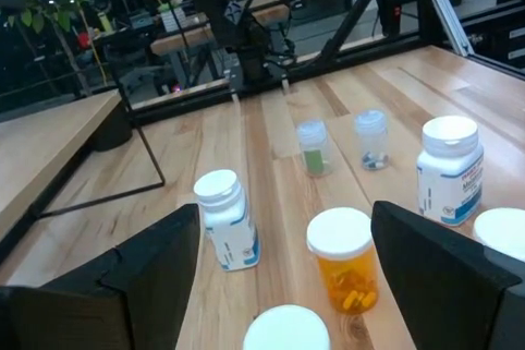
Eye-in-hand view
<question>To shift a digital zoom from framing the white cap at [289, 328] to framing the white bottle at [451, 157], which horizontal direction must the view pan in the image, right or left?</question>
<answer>Right.</answer>
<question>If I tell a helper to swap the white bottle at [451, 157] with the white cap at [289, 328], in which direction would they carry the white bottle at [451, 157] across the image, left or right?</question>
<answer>Left.</answer>
